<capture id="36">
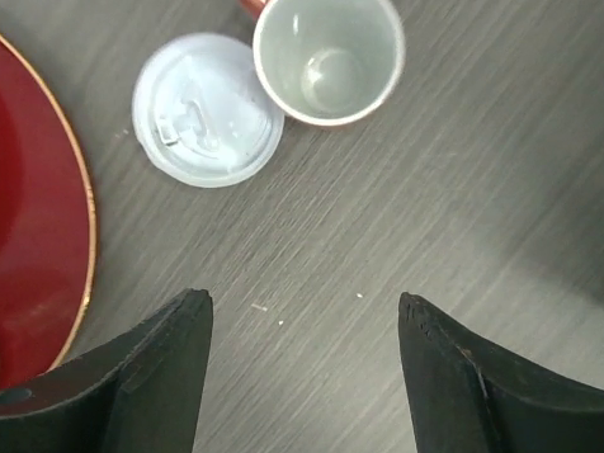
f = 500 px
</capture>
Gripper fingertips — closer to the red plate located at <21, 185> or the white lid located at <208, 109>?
white lid
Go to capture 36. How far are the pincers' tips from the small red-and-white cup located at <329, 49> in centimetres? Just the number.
20.4
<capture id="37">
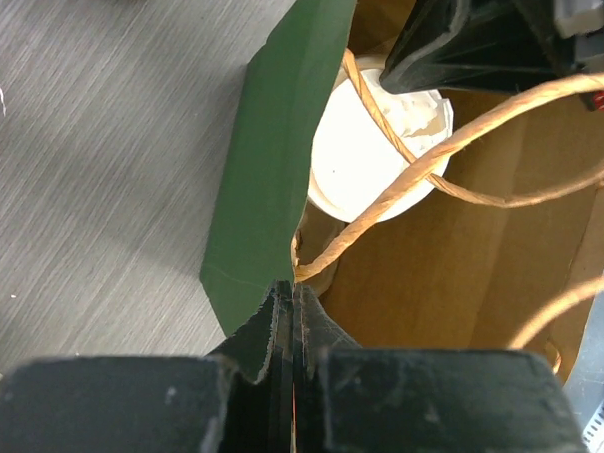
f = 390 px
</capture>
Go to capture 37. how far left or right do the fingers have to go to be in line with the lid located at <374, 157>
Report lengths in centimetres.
4.3 to the right
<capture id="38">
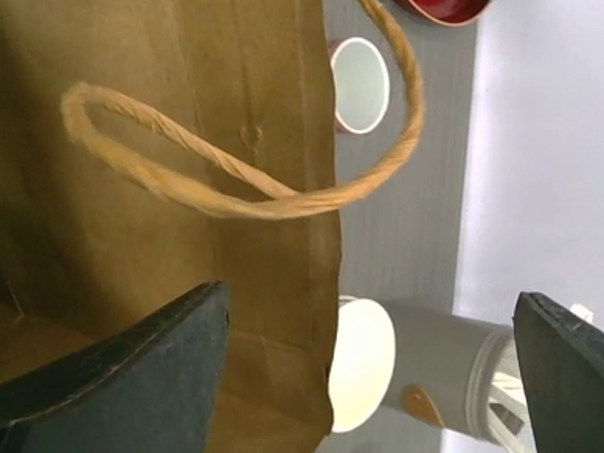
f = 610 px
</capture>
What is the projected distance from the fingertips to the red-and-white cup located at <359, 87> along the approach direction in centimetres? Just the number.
30.2
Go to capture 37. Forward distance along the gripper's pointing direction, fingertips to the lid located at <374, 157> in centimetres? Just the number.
8.3
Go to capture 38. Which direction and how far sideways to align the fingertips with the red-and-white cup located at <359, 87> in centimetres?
1.4 to the left
